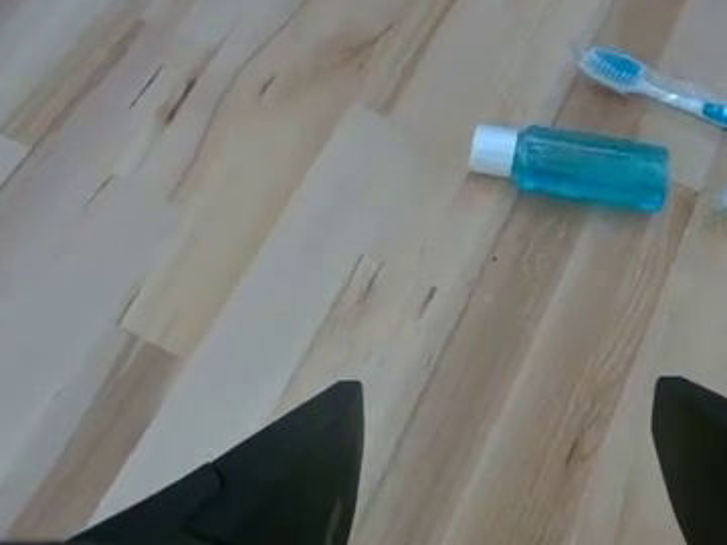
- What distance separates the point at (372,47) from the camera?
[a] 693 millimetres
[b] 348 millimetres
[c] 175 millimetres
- [b]
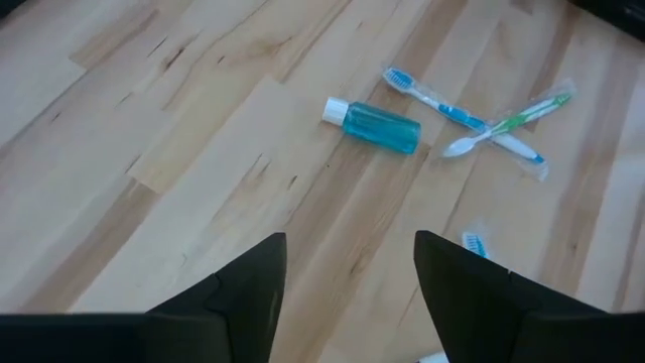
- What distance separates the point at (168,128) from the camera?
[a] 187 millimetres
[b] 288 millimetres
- [b]
